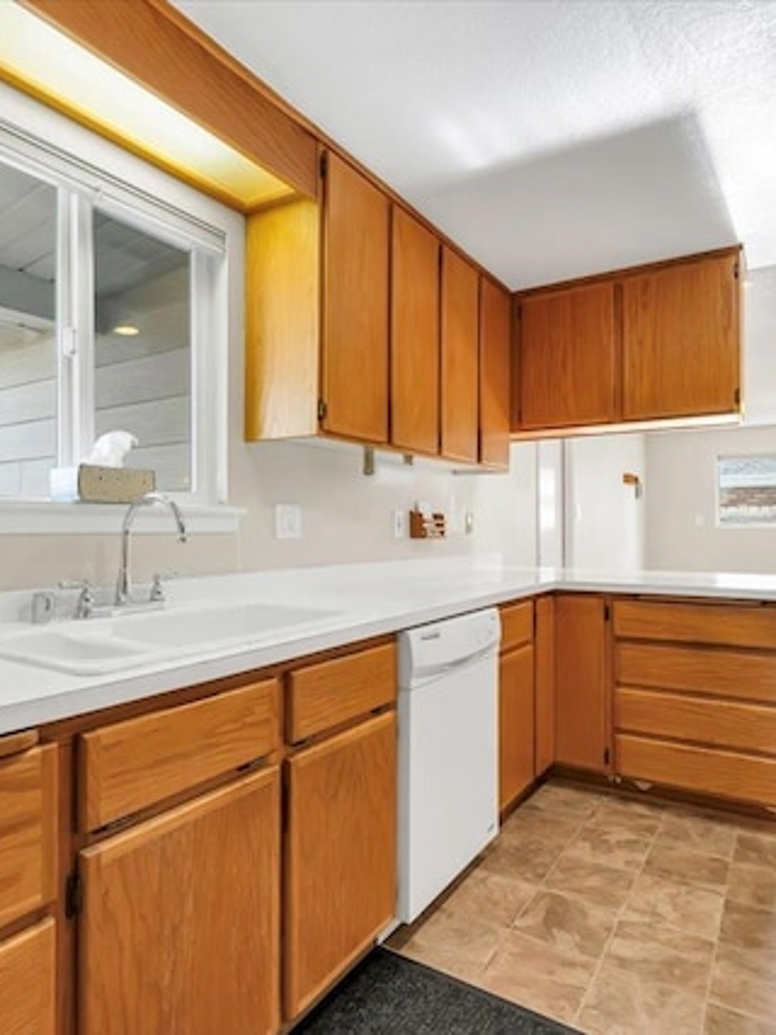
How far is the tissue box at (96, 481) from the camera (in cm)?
153.8
